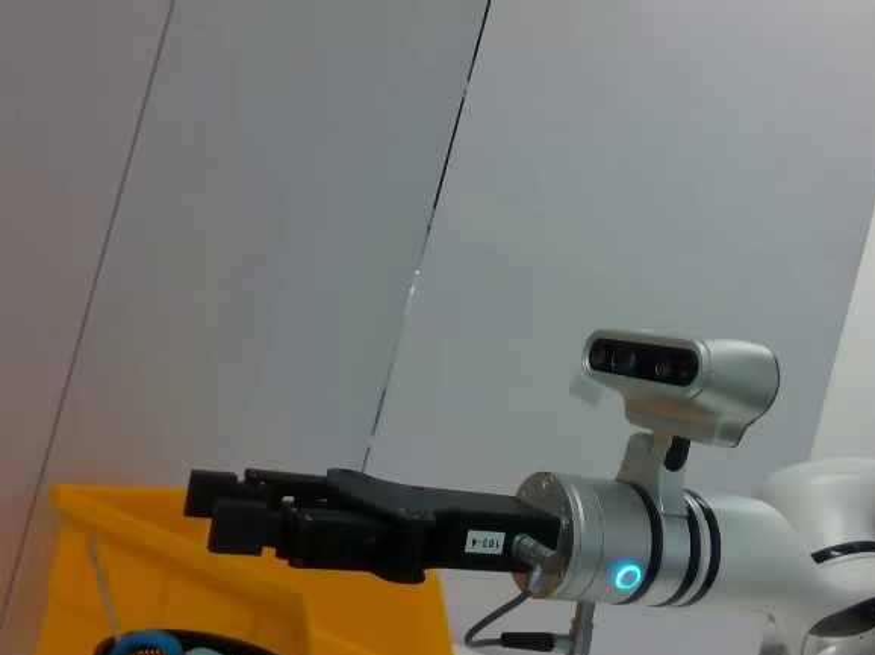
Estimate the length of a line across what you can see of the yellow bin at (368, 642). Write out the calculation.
True size ≈ 22.8 cm
Edge pixels: (47, 599), (445, 615)
Apparent size = √((445 - 47)² + (615 - 599)²) = 398 px
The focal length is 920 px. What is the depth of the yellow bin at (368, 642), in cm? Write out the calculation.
Depth = focal length · true size / apparent size = 920 · 22.8 / 398 = 52.7 cm
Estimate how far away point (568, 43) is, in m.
0.914
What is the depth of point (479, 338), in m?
0.913
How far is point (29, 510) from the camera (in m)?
0.550
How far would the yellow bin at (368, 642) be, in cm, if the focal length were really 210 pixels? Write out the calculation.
Depth = focal length · true size / apparent size = 210 · 22.8 / 398 = 12.0 cm
